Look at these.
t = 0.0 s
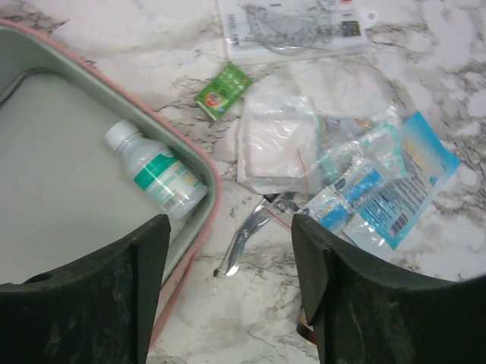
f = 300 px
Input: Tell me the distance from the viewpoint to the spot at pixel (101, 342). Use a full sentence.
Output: Seen from the camera, the spot at pixel (101, 342) lies at a depth of 7.5 centimetres.
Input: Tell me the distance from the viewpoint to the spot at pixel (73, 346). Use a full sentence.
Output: The range from the camera to the spot at pixel (73, 346) is 6.5 centimetres.
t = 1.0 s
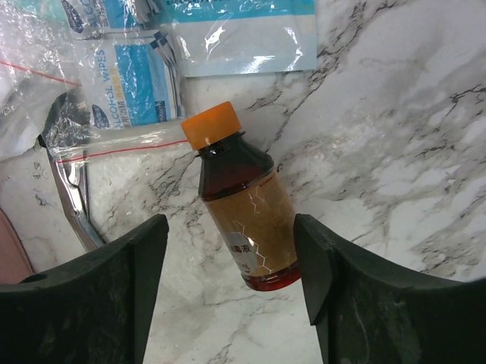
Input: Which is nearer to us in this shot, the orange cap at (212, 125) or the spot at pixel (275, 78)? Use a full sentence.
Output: Looking at the orange cap at (212, 125) and the spot at pixel (275, 78), the camera sits closer to the orange cap at (212, 125).
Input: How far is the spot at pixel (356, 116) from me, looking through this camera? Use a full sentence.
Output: Seen from the camera, the spot at pixel (356, 116) lies at a depth of 17.3 centimetres.
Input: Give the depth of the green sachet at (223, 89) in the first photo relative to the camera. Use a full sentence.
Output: In camera coordinates, the green sachet at (223, 89) in the first photo has a depth of 30.5 centimetres.
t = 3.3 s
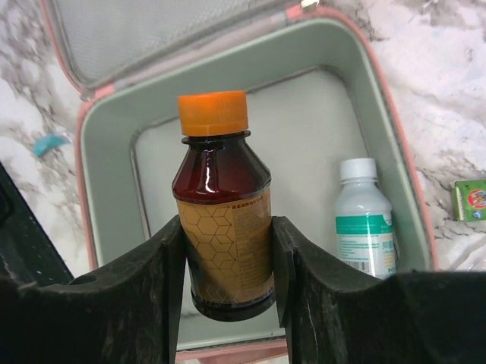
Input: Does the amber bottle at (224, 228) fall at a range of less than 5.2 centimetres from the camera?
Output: no
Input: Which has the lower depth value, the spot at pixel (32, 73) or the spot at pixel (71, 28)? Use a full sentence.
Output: Of the spot at pixel (32, 73) and the spot at pixel (71, 28), the shallower in depth is the spot at pixel (71, 28).
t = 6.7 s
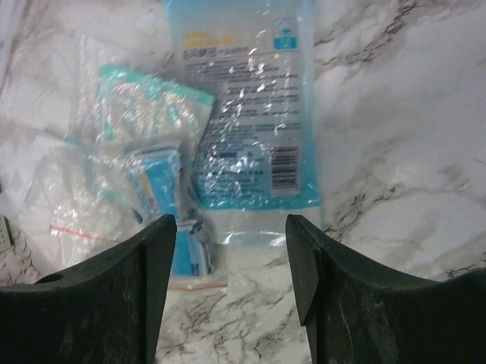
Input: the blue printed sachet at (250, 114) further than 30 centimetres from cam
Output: no
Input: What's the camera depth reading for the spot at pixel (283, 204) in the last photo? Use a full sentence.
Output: The spot at pixel (283, 204) in the last photo appears at a camera distance of 19.0 centimetres.
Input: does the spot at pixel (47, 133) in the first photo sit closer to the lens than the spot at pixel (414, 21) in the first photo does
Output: yes
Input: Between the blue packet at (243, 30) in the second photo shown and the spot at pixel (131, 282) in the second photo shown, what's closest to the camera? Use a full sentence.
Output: For the blue packet at (243, 30) in the second photo shown versus the spot at pixel (131, 282) in the second photo shown, closer to the camera is the spot at pixel (131, 282) in the second photo shown.
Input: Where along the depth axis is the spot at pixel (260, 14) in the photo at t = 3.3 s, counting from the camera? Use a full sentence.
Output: The distance from the camera to the spot at pixel (260, 14) in the photo at t = 3.3 s is 22.2 centimetres.
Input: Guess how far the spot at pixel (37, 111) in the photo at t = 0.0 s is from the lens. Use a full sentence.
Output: The distance between the camera and the spot at pixel (37, 111) in the photo at t = 0.0 s comes out to 27.9 centimetres.
